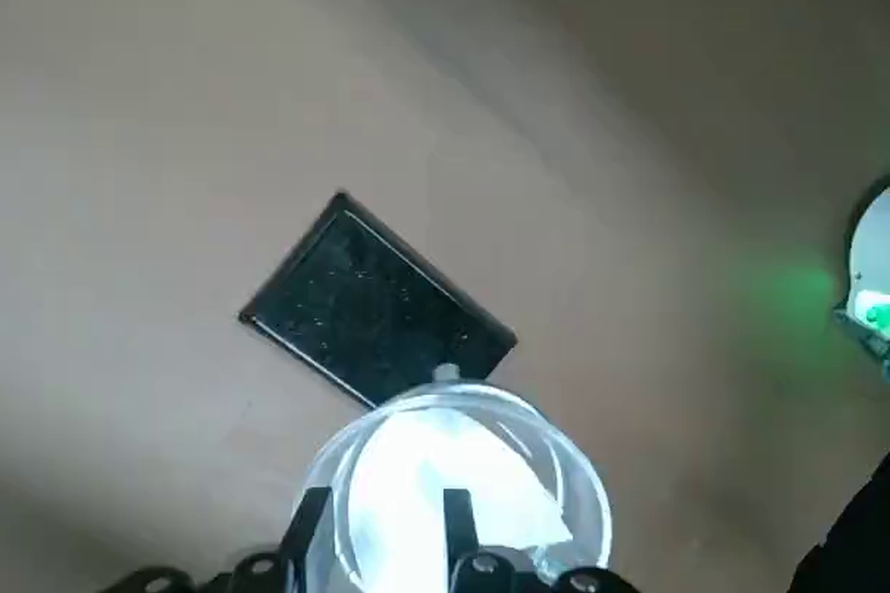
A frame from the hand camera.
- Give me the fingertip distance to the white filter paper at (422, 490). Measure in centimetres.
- 2.1 centimetres
